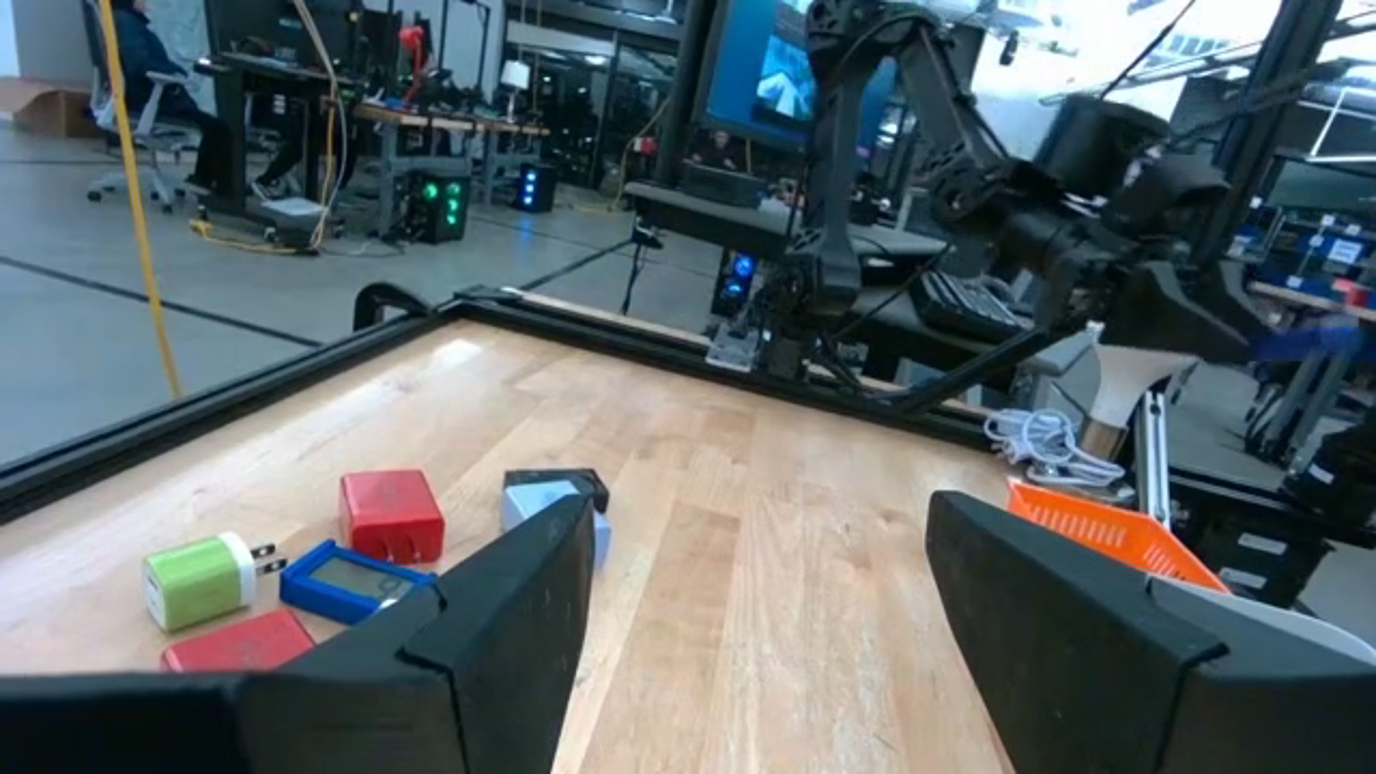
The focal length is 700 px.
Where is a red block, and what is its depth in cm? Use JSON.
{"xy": [390, 508], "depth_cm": 37.0}
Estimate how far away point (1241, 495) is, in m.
0.73
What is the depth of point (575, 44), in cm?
464.0
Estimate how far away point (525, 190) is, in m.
4.85
